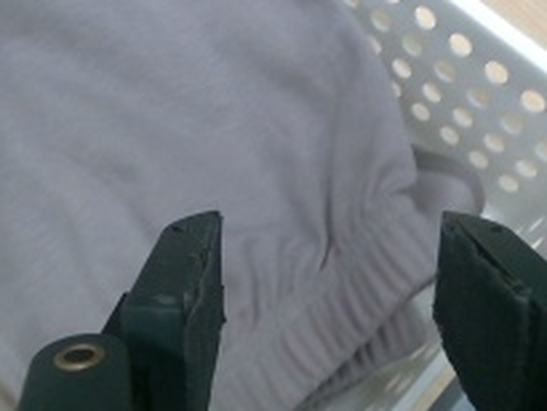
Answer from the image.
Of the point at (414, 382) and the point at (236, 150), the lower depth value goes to the point at (414, 382).
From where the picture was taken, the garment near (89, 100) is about 23 centimetres away.
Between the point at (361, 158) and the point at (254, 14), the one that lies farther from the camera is the point at (254, 14).
